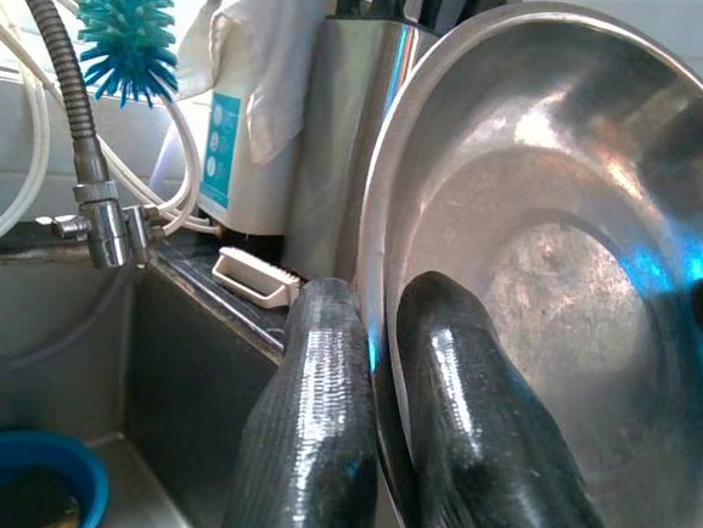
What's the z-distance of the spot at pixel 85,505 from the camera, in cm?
40.3 cm
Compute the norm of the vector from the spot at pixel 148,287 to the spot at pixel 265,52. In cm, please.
23.1 cm
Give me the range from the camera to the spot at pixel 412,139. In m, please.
0.111 m
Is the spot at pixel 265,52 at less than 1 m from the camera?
yes
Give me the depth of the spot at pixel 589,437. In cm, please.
14.7 cm
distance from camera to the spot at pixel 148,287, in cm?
44.0 cm
